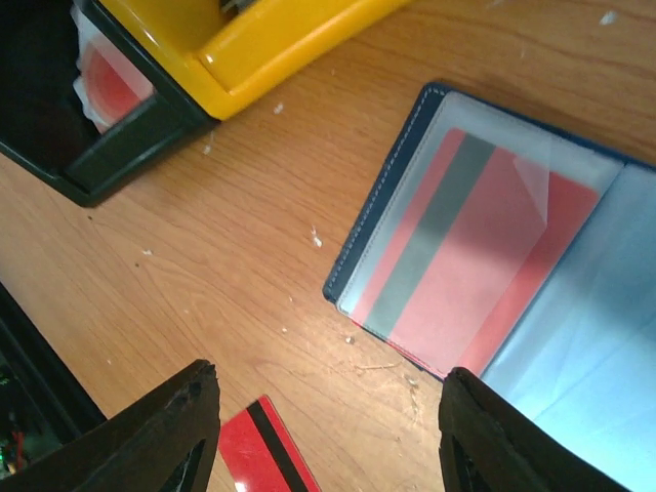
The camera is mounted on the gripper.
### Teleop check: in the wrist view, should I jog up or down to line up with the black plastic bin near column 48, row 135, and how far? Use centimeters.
2 centimetres up

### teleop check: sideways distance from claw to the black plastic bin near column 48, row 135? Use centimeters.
17 centimetres left

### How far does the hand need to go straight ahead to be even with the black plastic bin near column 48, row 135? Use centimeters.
16 centimetres

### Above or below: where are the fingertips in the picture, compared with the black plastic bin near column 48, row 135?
below

